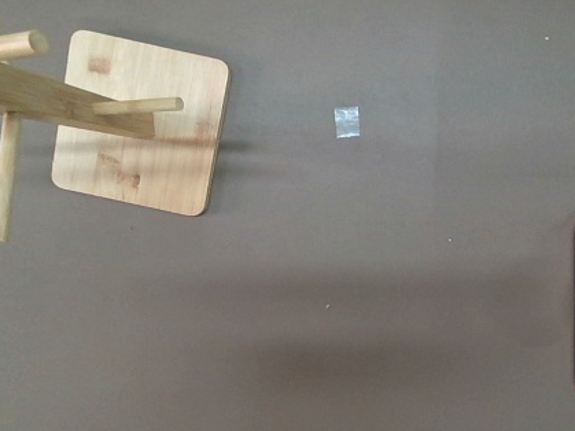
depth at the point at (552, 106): 51.8 cm.
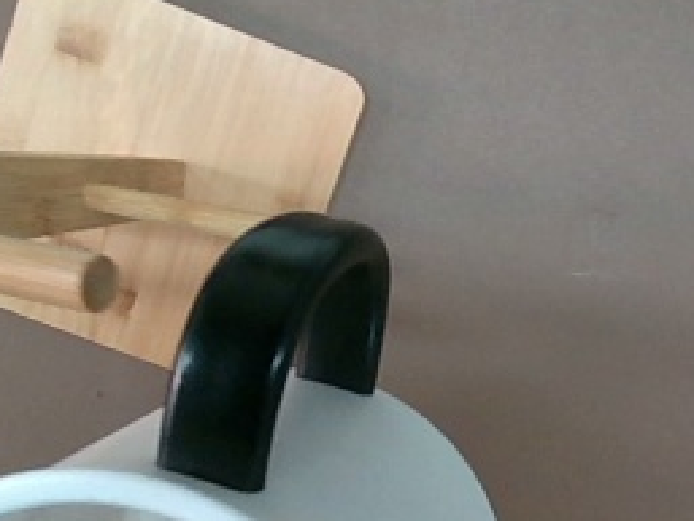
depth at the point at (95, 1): 49.9 cm.
